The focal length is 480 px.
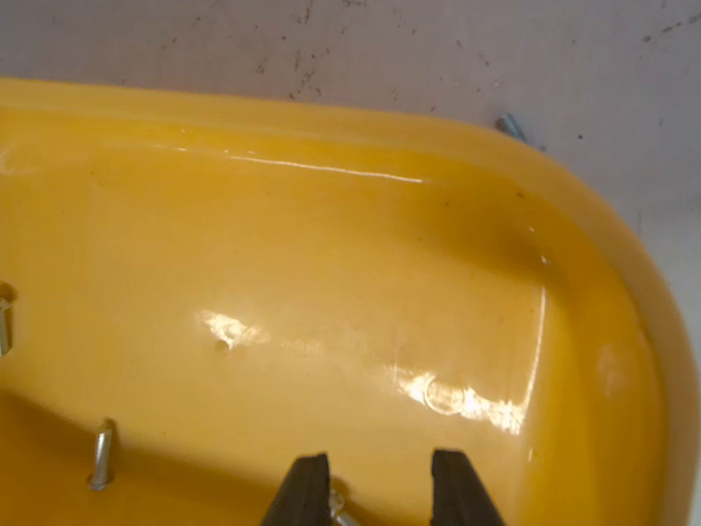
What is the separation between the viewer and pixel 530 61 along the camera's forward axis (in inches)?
5.30

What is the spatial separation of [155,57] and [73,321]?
10.2cm

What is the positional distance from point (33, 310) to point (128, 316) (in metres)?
0.043

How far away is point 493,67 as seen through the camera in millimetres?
137

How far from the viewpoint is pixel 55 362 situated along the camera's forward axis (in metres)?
0.205

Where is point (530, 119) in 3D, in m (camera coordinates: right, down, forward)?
(0.055, -0.041, 0.140)

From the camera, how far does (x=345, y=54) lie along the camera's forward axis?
5.77 inches

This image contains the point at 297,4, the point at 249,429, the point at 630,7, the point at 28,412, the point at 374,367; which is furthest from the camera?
the point at 28,412

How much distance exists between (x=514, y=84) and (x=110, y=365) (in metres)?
0.178

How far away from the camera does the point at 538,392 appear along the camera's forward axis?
6.24 inches

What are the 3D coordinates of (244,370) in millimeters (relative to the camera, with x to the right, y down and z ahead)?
(-39, 36, 184)

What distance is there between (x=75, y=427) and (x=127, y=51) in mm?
144

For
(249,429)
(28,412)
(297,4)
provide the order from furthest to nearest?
(28,412), (249,429), (297,4)

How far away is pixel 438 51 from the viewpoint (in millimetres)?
140

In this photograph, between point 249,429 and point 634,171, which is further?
point 249,429

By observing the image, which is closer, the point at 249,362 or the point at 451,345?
the point at 451,345

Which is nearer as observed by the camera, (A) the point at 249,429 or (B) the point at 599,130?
(B) the point at 599,130

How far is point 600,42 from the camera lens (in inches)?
5.07

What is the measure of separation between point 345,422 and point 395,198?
0.080 m

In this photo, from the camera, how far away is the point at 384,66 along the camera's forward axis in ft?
0.475

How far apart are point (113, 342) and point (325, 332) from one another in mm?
86

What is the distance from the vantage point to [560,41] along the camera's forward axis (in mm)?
131

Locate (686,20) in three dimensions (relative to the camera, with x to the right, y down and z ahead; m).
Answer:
(0.093, -0.062, 0.122)
